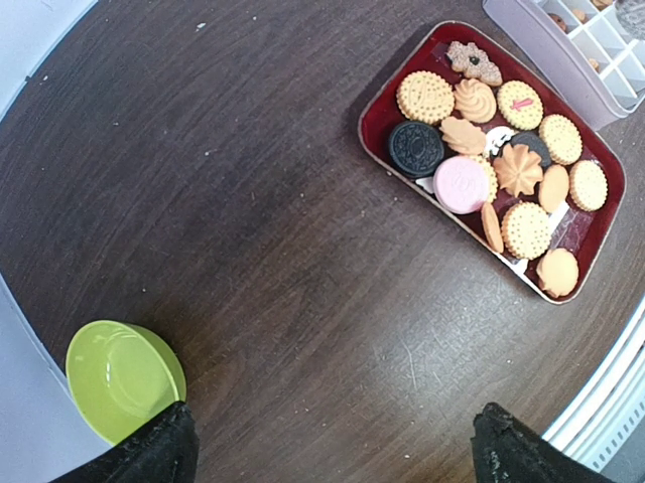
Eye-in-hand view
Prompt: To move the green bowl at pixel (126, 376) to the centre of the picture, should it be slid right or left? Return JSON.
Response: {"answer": "right"}

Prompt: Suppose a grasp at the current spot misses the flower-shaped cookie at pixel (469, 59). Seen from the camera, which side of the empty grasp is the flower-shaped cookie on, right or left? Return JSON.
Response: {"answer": "right"}

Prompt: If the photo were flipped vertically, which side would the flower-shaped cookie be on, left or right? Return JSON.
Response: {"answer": "right"}

